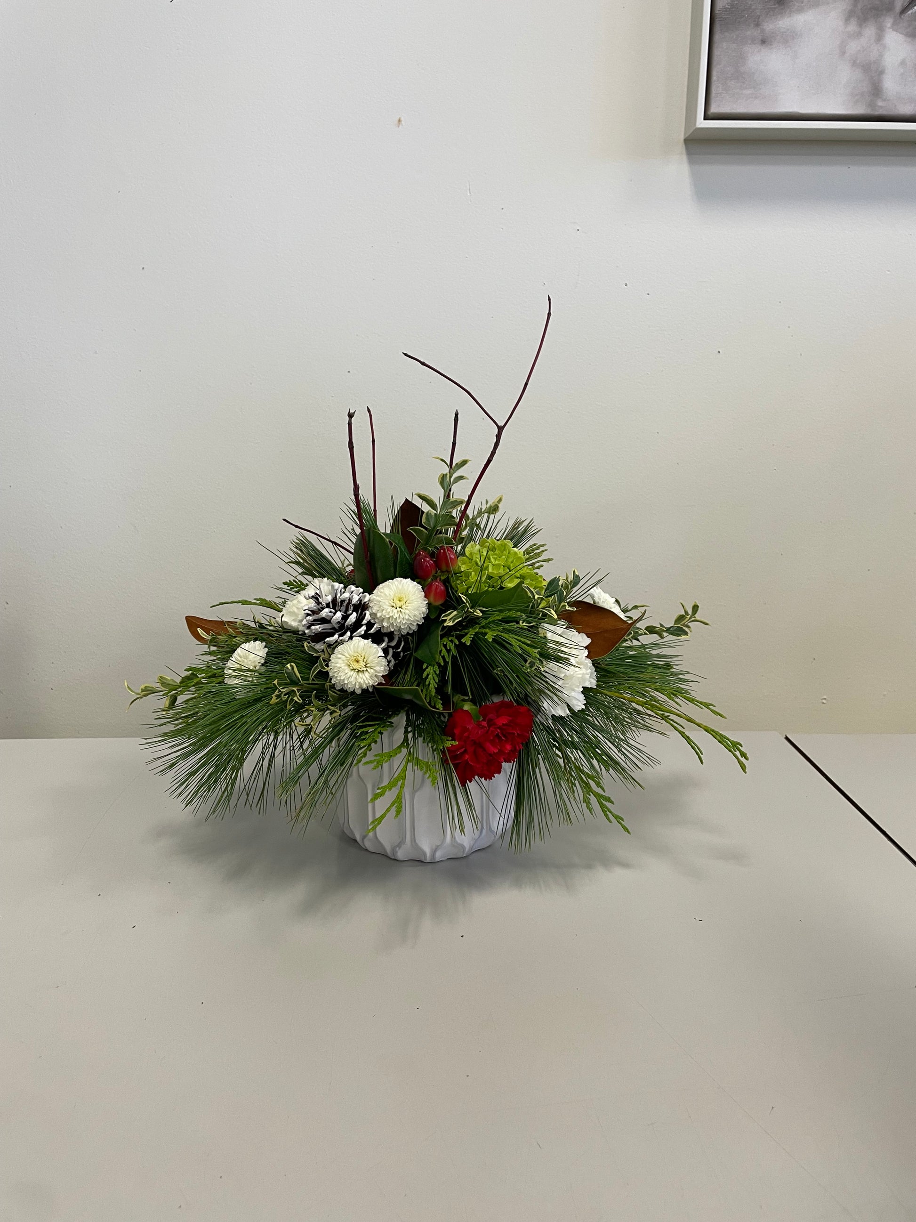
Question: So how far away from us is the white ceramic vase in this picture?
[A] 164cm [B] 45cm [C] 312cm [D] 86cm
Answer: D

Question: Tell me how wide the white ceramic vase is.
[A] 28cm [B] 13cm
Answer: B

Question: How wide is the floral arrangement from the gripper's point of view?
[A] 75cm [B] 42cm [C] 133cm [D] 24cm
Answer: B

